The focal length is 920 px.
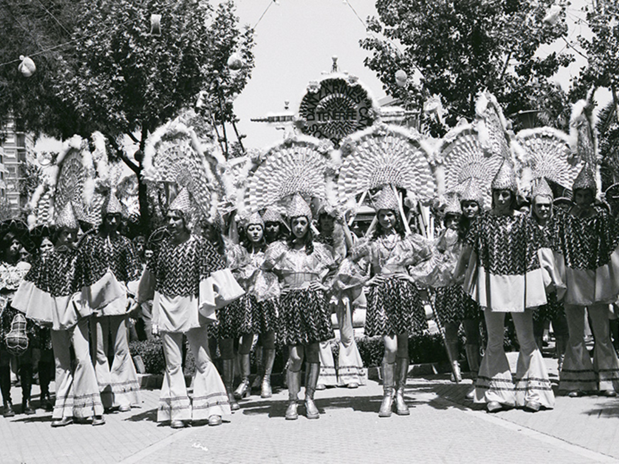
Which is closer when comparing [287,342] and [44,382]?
[287,342]

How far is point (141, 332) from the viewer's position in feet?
55.7

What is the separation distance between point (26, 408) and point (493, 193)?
222 inches

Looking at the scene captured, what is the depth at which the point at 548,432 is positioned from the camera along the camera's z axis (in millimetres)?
7304

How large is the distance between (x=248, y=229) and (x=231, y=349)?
56.7 inches

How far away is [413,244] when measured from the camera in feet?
28.7

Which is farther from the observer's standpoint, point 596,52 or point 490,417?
point 596,52

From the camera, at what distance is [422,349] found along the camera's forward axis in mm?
12071

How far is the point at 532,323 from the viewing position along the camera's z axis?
874 cm

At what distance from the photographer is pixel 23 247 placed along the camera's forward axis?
10731mm

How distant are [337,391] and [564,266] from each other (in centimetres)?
318

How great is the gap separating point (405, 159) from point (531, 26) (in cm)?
1355

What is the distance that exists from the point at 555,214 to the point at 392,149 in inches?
74.5

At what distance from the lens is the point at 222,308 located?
9972 millimetres

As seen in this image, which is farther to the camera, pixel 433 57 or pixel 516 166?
pixel 433 57

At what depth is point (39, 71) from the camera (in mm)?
23512

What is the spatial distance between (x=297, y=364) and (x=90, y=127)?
16.2 metres

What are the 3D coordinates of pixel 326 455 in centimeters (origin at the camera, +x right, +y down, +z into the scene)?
(13, 168, 687)

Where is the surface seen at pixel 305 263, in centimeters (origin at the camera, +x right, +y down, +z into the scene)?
(-3, 31, 899)

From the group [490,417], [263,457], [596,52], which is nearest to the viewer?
[263,457]

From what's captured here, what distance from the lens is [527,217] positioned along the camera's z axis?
8658 mm

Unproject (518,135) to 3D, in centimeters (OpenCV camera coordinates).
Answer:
(236, -109, 1033)

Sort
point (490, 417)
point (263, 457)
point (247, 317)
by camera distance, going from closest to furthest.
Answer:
1. point (263, 457)
2. point (490, 417)
3. point (247, 317)
